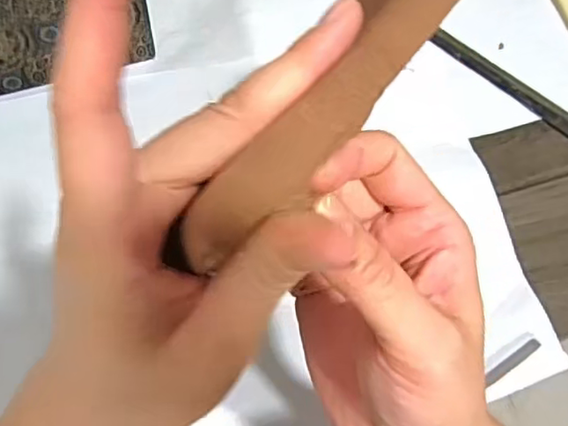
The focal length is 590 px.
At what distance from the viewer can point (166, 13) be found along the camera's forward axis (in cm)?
54.4

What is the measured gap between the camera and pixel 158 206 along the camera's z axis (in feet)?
0.51

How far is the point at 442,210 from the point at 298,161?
0.09 meters

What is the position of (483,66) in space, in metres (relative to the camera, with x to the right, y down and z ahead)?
(0.174, -0.131, 0.543)

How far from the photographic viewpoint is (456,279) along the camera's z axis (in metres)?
0.22

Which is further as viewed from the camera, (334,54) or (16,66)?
(16,66)

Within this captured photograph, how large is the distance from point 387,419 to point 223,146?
0.376ft

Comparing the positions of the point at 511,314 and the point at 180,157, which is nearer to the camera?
the point at 180,157

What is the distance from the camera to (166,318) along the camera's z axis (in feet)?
0.53

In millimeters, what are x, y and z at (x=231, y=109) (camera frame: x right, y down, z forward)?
(-15, -29, 164)

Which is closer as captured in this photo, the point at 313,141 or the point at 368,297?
the point at 313,141

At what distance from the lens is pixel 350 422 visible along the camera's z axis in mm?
244

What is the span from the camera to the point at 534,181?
50.2 centimetres

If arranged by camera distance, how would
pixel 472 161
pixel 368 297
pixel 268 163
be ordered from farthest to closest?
pixel 472 161 > pixel 368 297 > pixel 268 163

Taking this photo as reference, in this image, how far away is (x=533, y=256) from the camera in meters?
0.47

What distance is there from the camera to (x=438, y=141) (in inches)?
19.71

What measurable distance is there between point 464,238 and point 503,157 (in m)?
0.30

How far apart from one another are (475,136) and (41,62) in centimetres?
37.0

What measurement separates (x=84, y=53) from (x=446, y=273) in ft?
0.50

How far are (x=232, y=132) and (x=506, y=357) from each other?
1.111ft

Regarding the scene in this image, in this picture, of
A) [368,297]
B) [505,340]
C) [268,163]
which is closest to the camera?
[268,163]

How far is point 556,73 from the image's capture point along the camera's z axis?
0.55m

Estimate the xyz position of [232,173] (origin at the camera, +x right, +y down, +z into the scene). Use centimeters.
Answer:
(-1.4, -1.1, 15.6)
